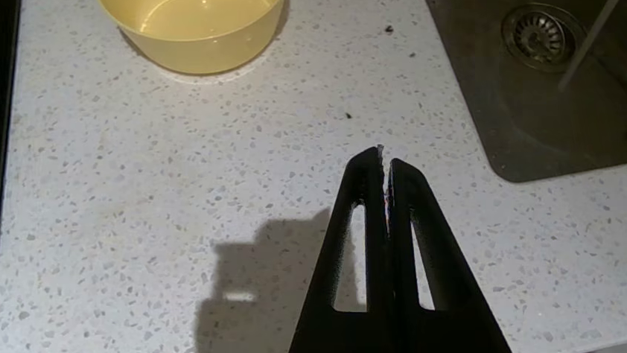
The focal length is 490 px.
In this picture, how far from the camera is the surface at (608, 246)? Roughly 10.7 inches.
Find the real distance, not the image one, between the surface at (137, 255) and the surface at (272, 56). Roughly 5.9 inches.
Give me the depth of the surface at (137, 255). Roughly 10.5 inches.
Checking: how far is the surface at (227, 194) from my camera right now? Roughly 11.1 inches.
From the camera, how far is the surface at (272, 56)? Roughly 12.8 inches.
What's the depth to the surface at (61, 284)? Roughly 10.2 inches.
For this image, determine the depth of the surface at (571, 84). Roughly 23.6 inches.
